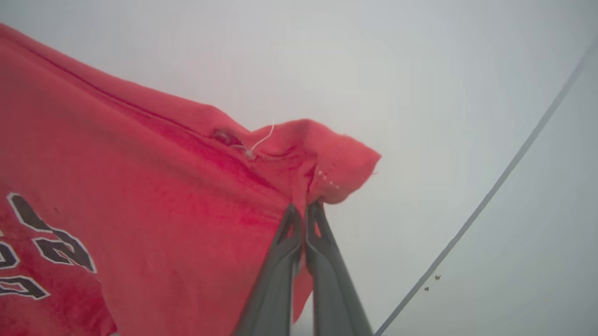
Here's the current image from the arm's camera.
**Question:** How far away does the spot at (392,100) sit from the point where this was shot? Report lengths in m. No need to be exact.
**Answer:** 0.40 m

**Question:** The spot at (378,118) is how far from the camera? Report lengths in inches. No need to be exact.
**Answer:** 16 in

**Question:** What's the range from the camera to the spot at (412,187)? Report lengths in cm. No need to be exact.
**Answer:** 43 cm

